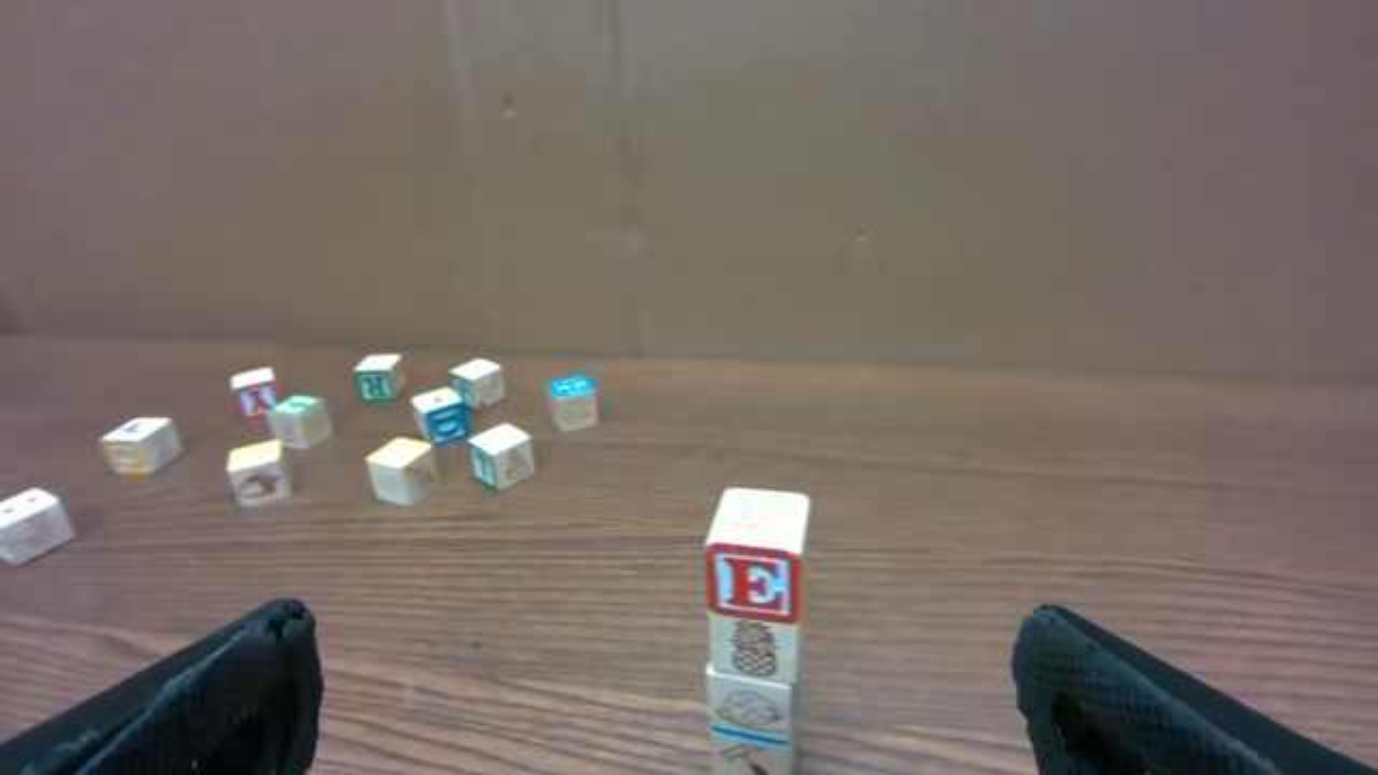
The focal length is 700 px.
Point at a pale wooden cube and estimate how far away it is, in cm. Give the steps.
Location: (141, 444)
Edge pixels: (129, 421), (154, 471)
Size in the image = √((154 − 129)² + (471 − 421)²) = 56 px
Actual size ≈ 4.1 cm
Depth = focal length × actual size ÷ size in the image = 700 × 4.1 ÷ 56 = 51.2 cm
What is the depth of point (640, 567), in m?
0.386
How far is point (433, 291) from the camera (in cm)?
68.6
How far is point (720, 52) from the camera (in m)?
0.537
